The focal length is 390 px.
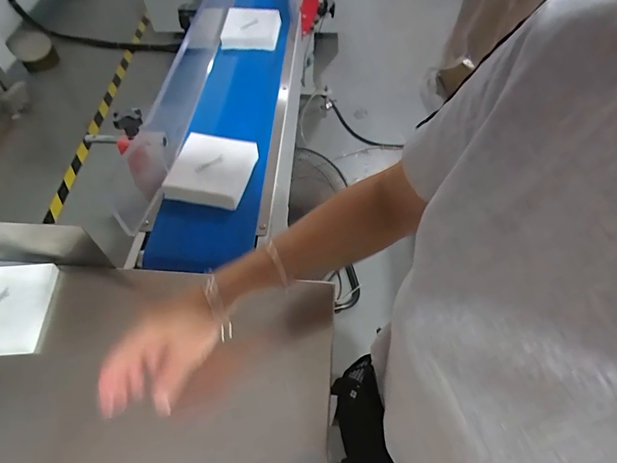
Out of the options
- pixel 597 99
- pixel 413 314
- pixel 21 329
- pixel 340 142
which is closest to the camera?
pixel 597 99

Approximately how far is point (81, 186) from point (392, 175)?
1632 millimetres

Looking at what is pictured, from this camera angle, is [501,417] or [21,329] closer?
[501,417]

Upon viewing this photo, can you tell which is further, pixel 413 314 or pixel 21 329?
pixel 21 329

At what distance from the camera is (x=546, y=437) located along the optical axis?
0.604ft

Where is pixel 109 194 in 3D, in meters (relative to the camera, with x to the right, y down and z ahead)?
(-0.892, -0.166, 1.724)

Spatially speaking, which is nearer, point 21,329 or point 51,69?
point 21,329

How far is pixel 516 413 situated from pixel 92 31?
2872 millimetres

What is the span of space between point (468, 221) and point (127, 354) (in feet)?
1.020

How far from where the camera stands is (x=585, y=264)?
0.564 feet

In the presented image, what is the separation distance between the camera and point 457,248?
231 millimetres

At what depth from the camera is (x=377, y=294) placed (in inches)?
54.77

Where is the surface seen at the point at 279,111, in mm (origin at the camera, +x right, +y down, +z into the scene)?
(-56, -232, 746)

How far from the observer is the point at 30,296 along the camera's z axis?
499 mm

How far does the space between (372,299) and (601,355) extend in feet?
4.073

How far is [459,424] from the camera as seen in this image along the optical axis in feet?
0.737

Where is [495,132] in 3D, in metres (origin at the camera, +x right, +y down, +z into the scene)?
(0.103, -0.055, 0.215)

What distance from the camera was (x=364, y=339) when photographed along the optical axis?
4.510 feet

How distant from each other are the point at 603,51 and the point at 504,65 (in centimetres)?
4.9

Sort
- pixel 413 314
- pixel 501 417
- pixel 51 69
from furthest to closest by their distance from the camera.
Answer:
pixel 51 69 > pixel 413 314 > pixel 501 417

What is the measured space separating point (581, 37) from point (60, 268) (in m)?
0.605

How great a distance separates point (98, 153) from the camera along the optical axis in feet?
5.453

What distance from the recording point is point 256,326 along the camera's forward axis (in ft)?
2.065
